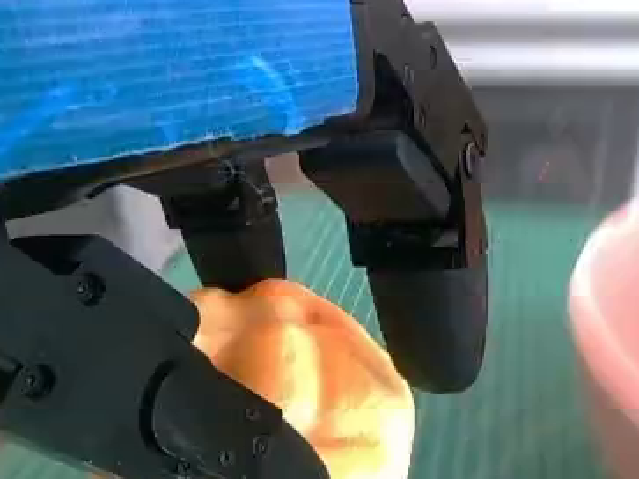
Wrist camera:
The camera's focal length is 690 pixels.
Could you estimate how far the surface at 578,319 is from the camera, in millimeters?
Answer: 201 mm.
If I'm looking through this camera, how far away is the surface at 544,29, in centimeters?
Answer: 118.4 cm.
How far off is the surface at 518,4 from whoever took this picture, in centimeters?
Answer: 116.9 cm.
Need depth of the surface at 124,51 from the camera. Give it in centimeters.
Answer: 6.3 cm.
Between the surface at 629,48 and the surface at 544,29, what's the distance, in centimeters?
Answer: 14.7 cm.
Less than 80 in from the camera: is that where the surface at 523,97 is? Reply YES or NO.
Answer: YES.
